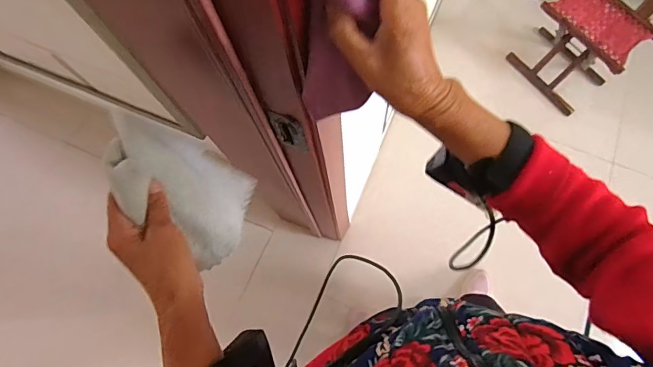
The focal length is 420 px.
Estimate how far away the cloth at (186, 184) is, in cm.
45.7
